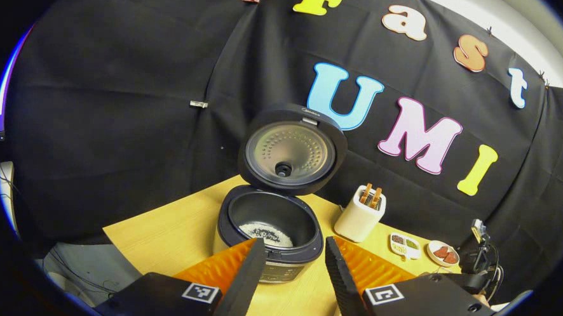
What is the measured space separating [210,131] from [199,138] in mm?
78

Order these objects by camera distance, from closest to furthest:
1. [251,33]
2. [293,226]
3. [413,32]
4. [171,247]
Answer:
[171,247]
[293,226]
[413,32]
[251,33]

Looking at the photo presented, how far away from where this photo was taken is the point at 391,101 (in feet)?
2.617

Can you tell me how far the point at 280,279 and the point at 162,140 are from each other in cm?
84.7

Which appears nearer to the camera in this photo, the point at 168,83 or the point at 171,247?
the point at 171,247

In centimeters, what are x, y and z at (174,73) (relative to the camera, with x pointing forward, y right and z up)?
(75.0, -48.7, 41.2)

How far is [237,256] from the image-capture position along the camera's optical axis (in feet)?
0.386

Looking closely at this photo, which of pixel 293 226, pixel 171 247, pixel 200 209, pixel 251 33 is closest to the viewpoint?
pixel 171 247

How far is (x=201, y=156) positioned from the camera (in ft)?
3.577

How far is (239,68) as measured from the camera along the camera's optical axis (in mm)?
992

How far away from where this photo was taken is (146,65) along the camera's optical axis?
1.964ft

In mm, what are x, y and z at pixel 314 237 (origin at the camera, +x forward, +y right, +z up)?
(394, 63, -186)

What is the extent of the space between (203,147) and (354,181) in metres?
0.817

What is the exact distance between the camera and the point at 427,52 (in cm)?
66.2

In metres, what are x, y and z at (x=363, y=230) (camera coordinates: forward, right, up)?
(0.624, 0.273, -0.287)

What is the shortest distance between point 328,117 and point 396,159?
24.63 inches

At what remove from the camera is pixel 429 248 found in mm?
626

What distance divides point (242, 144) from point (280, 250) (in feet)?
0.845

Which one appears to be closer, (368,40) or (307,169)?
(307,169)

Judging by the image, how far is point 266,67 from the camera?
0.939 m

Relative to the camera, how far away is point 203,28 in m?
0.731

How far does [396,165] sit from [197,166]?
103.1 centimetres

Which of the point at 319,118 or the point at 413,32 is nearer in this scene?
the point at 319,118
